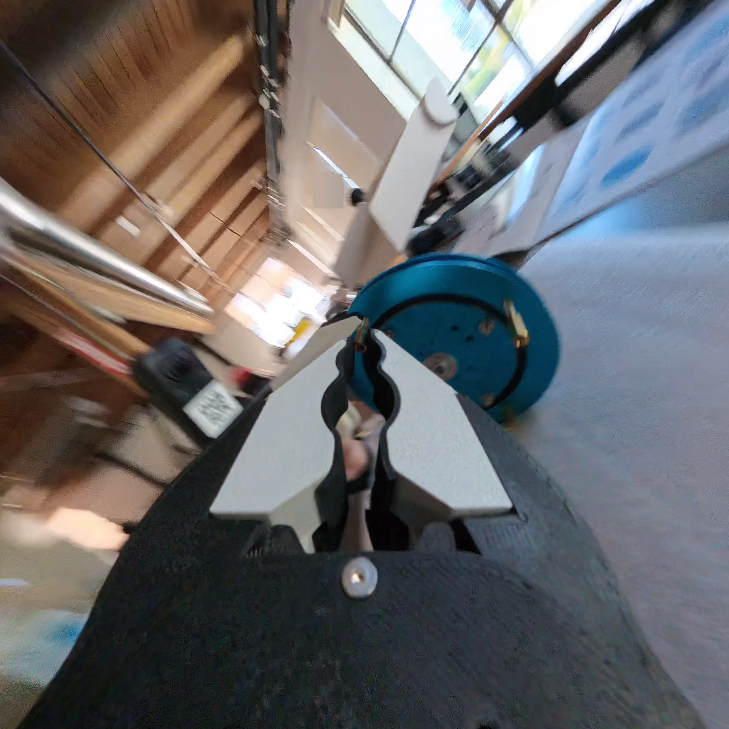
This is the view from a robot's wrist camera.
Prompt: How far apart are the surface at column 679, row 601 and the surface at column 537, row 31 in real space, point to point?
Response: Best guess: 166.6 inches.

Prompt: Could you estimate how far the surface at column 67, row 210 is from the camera?
Response: Approximately 113.5 inches.

Prompt: What's the camera's distance to the surface at column 641, row 347?
Response: It's roughly 5.9 inches from the lens.

Prompt: When you look at this picture and think about how far things are from the camera, which would you say is nearer, the surface at column 587, row 664 or the surface at column 489, row 286?
Response: The nearer one is the surface at column 587, row 664.

Prompt: Pick the nearer of the surface at column 679, row 601 and the surface at column 142, row 504.
Response: The surface at column 679, row 601 is nearer the lens.

Prompt: camera to the surface at column 537, row 31 distance pls
Response: About 106.2 inches from the camera.

